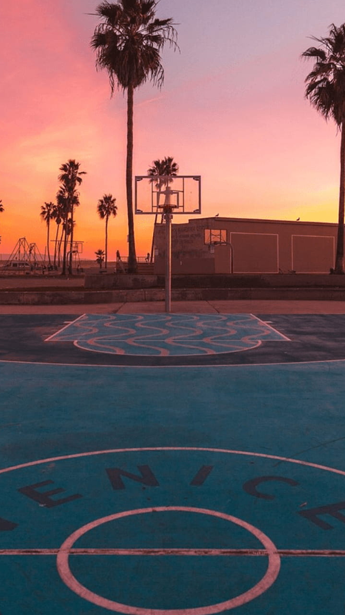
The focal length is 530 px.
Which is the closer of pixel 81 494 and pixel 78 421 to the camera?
pixel 81 494

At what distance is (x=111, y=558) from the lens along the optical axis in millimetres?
3877

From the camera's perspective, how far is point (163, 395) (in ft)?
29.3

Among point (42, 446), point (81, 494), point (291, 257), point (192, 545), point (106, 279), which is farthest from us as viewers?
point (291, 257)

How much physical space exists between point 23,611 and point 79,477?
83.4 inches

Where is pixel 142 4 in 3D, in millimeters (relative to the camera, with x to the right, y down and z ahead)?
(-1888, -18925, 32344)

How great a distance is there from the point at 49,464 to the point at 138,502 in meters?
1.39

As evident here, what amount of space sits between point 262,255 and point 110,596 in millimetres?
49385

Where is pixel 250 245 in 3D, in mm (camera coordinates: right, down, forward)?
(7485, -5965, 50758)

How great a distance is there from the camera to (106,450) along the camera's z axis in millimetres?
6174

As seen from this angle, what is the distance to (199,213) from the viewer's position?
23.1m

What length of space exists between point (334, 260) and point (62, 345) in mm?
46447

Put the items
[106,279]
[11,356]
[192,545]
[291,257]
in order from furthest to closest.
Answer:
1. [291,257]
2. [106,279]
3. [11,356]
4. [192,545]

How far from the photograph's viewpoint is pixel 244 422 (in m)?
7.34

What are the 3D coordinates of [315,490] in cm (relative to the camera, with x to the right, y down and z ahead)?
(136, 173, 511)

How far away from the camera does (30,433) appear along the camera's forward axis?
681 cm

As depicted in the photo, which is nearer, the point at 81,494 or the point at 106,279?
the point at 81,494

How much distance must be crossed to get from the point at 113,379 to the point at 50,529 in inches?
231

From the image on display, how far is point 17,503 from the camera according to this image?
478 cm

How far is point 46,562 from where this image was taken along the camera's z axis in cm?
382

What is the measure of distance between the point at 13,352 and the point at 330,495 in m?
10.00

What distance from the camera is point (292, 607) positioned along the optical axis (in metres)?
3.35
